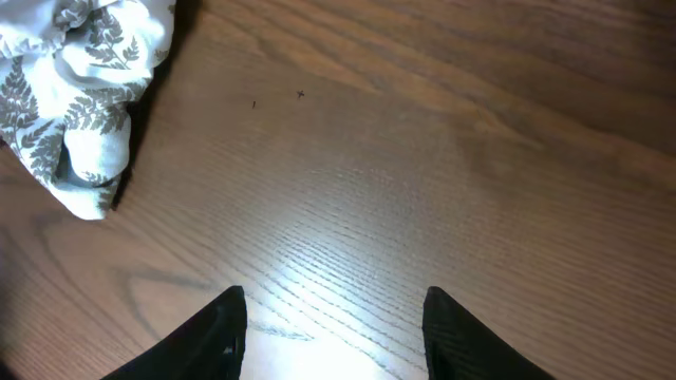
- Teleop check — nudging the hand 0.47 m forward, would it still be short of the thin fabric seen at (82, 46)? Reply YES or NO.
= NO
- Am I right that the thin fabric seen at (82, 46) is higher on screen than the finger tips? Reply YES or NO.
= YES
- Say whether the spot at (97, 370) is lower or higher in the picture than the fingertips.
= lower
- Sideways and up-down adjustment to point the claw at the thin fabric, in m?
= left: 0.20; up: 0.06
